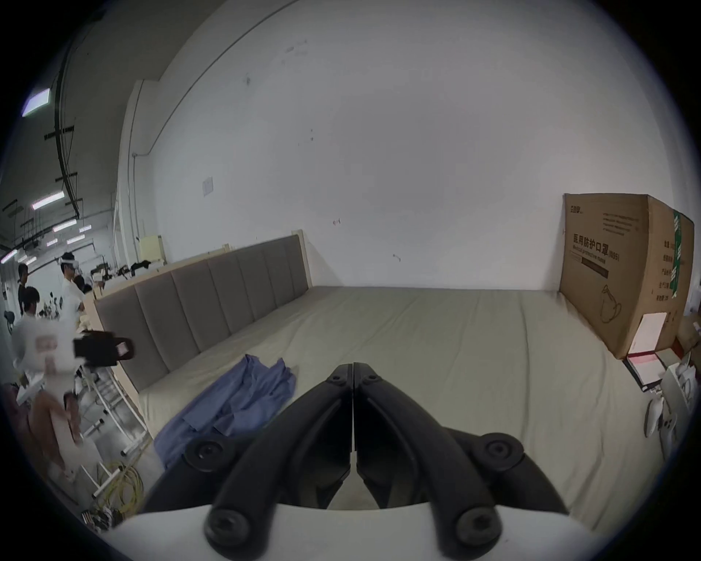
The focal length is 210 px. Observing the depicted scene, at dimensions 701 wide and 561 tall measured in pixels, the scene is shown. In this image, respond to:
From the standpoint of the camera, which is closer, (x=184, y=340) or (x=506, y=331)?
(x=506, y=331)

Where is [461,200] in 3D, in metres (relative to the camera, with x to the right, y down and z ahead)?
(0.529, -0.384, 0.853)

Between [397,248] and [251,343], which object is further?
[397,248]

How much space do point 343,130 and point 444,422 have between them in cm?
131.0

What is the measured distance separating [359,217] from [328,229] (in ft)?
0.703

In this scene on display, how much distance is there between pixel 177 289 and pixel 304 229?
0.851 meters

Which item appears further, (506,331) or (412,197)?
(412,197)

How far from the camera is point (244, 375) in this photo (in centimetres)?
51.1

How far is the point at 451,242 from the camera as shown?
0.938 meters

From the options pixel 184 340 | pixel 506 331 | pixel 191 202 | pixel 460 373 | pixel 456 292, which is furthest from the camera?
pixel 191 202

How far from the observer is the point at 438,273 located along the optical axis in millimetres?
1015

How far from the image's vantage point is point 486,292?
871 millimetres

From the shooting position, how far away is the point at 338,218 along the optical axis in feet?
3.791

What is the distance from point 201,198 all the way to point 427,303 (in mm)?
2275

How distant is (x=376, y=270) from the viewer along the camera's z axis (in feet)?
3.810

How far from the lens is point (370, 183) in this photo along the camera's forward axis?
1.013 meters

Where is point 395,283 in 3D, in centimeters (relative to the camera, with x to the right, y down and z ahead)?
(25.2, 1.3, 113.3)

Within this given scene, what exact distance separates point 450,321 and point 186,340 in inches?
39.46

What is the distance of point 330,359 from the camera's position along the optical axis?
1.939ft

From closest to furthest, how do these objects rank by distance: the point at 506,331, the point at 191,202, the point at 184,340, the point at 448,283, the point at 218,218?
the point at 506,331, the point at 184,340, the point at 448,283, the point at 218,218, the point at 191,202

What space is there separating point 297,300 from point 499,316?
0.979m

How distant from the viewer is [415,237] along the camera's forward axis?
3.321ft

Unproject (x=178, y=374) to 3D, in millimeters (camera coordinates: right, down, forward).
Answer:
(-615, 337, 523)
